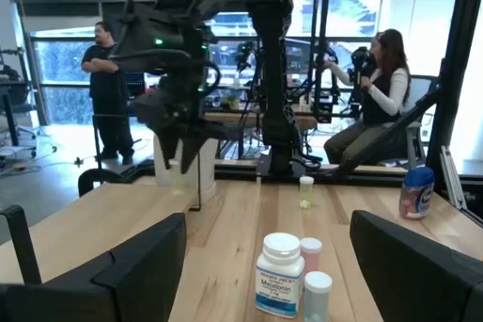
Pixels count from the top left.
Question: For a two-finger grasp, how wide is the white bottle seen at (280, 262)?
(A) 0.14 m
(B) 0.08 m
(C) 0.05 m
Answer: C

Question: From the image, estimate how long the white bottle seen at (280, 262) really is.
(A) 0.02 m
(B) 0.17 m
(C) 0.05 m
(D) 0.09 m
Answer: D

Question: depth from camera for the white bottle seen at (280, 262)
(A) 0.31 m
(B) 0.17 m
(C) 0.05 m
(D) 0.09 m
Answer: A

